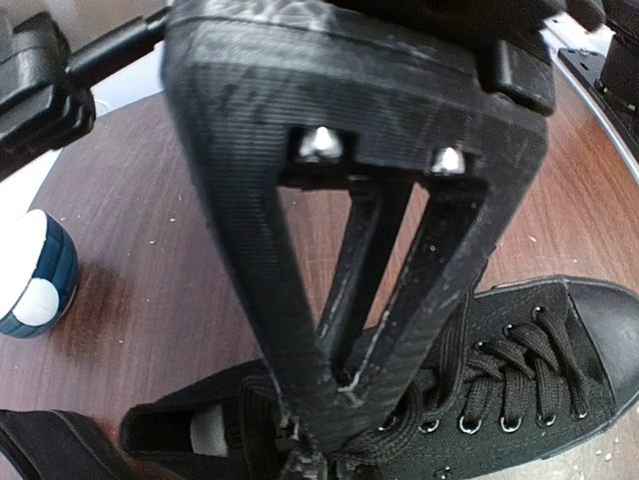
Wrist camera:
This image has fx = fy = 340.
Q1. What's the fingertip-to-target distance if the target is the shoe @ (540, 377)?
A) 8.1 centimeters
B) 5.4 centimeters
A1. A

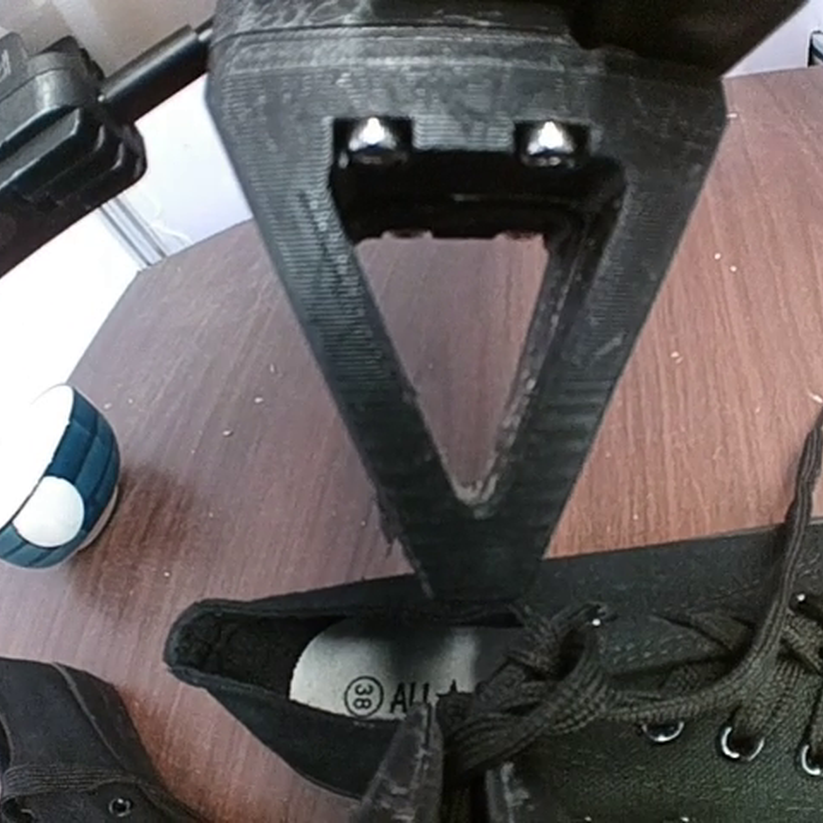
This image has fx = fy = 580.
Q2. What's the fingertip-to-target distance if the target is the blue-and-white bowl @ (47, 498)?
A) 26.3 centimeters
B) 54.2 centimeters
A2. A

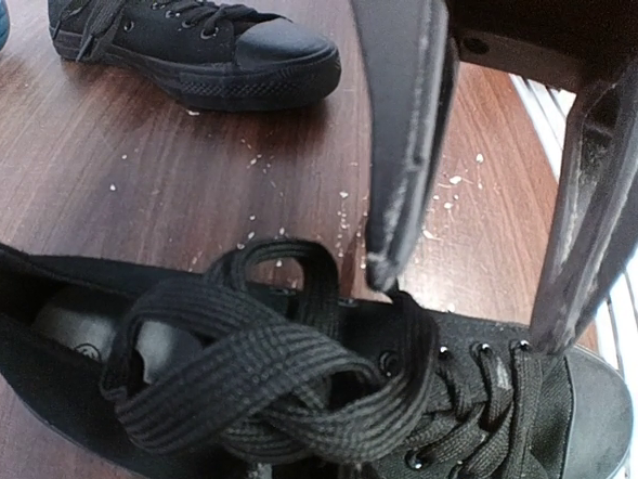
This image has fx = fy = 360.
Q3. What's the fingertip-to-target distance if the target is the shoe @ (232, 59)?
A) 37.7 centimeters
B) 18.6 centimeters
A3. B

